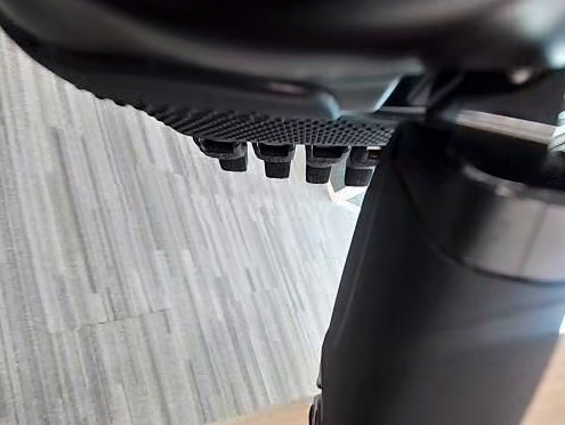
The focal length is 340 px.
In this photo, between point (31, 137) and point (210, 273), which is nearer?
point (31, 137)

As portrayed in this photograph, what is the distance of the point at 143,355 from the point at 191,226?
18.12 inches

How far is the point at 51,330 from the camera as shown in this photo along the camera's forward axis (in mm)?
717

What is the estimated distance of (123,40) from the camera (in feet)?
0.146

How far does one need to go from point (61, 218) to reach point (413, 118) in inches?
37.49

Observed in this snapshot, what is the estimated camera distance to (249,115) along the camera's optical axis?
63 millimetres

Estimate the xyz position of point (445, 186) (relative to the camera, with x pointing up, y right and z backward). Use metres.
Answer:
(0.003, 0.021, -0.043)

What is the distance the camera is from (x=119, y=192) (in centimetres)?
100.5

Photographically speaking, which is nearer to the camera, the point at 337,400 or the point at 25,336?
the point at 337,400

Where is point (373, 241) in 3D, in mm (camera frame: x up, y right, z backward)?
(-5, 14, -51)

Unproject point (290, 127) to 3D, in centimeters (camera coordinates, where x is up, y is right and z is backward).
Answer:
(1.8, 0.2, -7.2)

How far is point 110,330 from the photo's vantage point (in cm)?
81.4

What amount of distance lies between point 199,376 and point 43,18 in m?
1.061

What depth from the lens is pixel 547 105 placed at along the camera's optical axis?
0.043 m

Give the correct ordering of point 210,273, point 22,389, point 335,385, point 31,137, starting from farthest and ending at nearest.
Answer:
point 210,273, point 31,137, point 22,389, point 335,385

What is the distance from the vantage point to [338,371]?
0.195ft

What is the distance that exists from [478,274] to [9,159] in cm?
99.4

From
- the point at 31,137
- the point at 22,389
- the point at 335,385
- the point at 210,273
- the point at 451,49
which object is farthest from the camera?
the point at 210,273

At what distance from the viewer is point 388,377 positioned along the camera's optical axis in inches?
1.98

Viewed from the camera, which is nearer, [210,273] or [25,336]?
[25,336]

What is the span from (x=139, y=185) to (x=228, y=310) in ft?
1.640

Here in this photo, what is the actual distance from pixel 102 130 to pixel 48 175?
24.8cm

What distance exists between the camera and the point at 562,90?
4.2 centimetres
